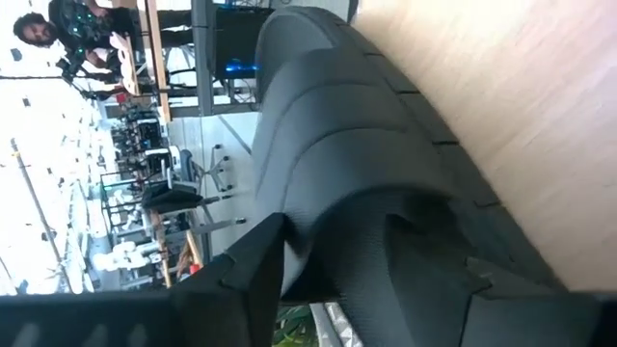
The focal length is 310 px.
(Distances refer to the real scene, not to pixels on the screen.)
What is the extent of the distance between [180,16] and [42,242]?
280.1cm

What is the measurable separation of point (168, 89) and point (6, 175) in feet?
6.813

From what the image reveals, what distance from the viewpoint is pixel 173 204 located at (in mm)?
3397

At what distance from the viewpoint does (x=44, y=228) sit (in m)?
3.237

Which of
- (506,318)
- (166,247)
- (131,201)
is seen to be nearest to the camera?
(506,318)

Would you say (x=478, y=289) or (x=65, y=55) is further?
(x=65, y=55)

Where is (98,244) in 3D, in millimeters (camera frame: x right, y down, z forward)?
(-2485, 798, 3618)

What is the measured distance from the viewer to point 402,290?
0.299 feet

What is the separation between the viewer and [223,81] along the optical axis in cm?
255.7

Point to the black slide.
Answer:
(352, 159)

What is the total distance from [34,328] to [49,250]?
4.322 meters

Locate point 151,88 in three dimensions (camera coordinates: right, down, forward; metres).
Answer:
(-1.225, -0.678, 2.386)

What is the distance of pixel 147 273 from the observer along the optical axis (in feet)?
11.318

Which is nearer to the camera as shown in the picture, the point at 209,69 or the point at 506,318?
the point at 506,318

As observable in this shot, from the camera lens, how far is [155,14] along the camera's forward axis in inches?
80.76

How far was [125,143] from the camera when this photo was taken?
394.0 centimetres

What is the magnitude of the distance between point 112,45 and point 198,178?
1.858 metres

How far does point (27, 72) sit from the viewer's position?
2.527 m
